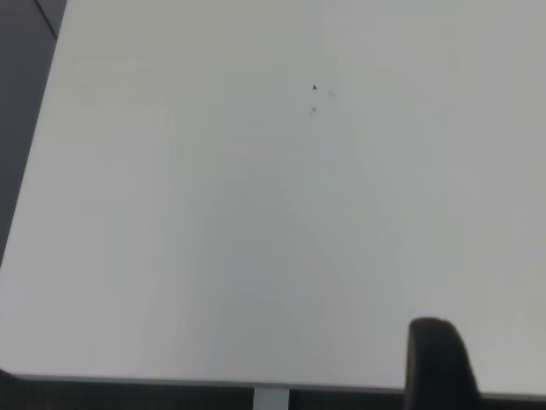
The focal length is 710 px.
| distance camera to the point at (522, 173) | 0.512 m |
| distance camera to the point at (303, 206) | 0.519 m |
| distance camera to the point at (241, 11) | 0.607 m |
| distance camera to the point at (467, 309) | 0.471 m |
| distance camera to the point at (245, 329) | 0.483 m |
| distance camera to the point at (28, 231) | 0.534 m |
